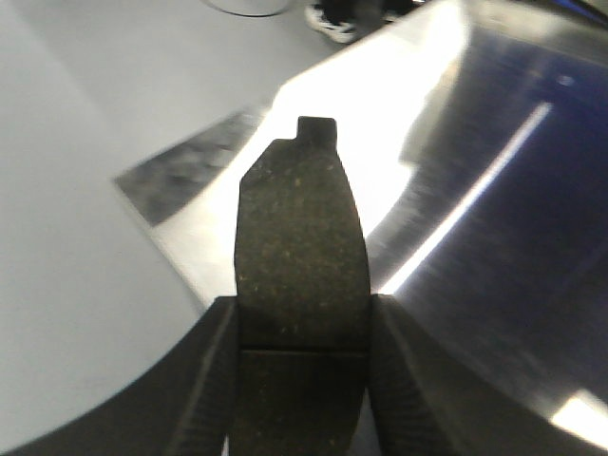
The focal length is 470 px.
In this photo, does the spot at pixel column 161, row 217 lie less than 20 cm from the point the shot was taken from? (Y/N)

N

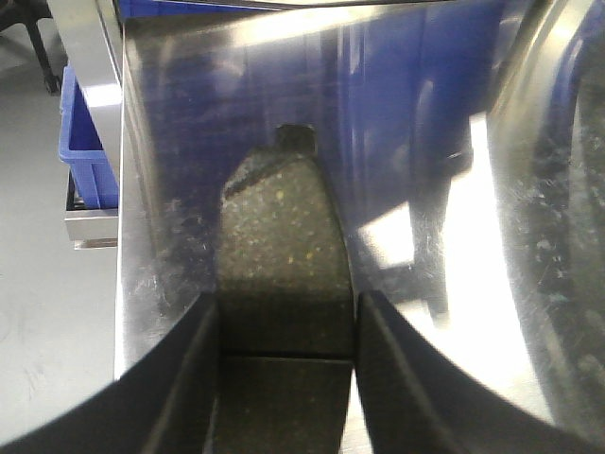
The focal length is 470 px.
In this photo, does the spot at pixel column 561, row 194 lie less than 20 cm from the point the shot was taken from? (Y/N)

N

